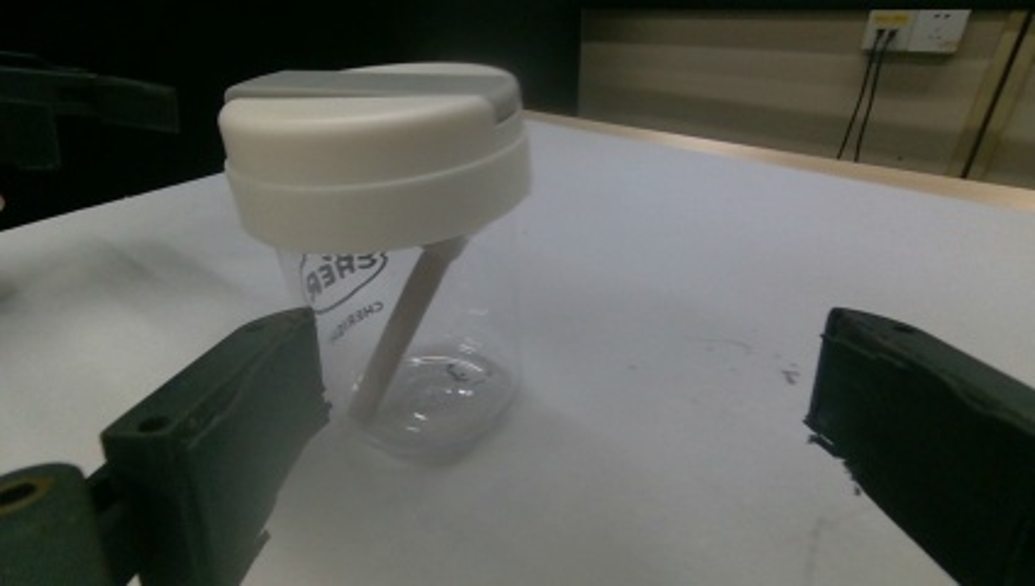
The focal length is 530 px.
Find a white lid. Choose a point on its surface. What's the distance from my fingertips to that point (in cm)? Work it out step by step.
Where the fingertips would meet: pixel (558, 323), depth ≈ 11.2 cm
White lid: pixel (379, 157), depth ≈ 11.9 cm
Forward = object depth − fingertip depth = 11.9 − 11.2 = 0.7 cm
Right of the fingertips ≈ -4.0 cm
Down from the fingertips ≈ -3.7 cm
Total distance = √(forward² + right² + down²) = √(0.7² + (-4.0)² + (-3.7)²) = 5.5 cm
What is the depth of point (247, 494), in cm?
6.2
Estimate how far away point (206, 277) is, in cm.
30.5
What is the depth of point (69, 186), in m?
0.652
